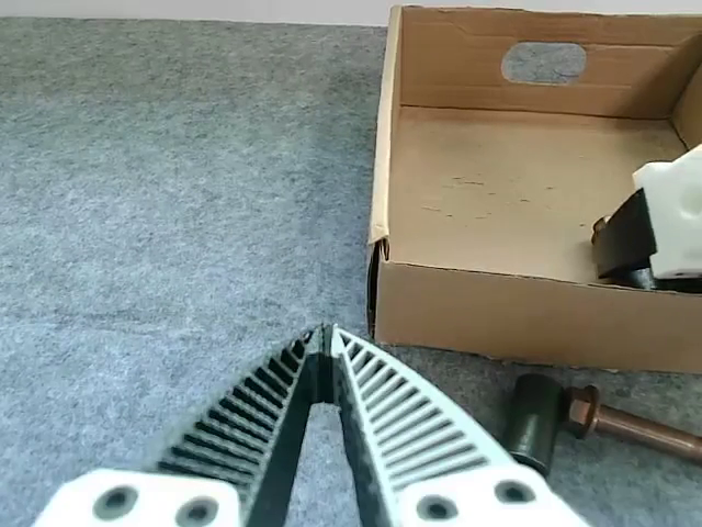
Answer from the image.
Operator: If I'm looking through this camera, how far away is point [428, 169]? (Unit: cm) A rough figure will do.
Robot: about 27 cm
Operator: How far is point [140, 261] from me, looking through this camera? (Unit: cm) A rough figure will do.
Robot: about 23 cm
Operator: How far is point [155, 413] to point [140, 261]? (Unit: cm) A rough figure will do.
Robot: about 7 cm
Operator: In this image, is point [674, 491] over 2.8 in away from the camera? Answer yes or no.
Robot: yes
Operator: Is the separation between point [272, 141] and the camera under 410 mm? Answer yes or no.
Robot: yes
